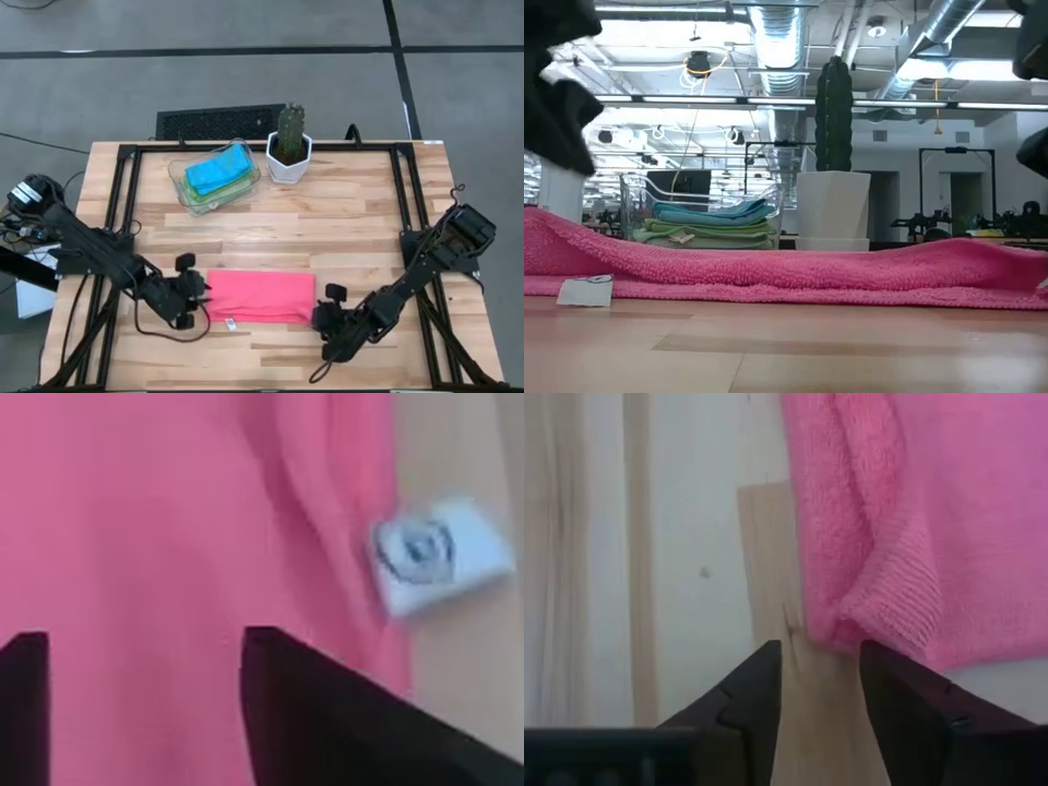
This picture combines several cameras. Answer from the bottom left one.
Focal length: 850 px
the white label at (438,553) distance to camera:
20.3 cm
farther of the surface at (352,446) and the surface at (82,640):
the surface at (352,446)
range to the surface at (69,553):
18.6 cm
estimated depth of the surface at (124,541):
19.0 cm
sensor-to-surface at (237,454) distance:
20.3 cm
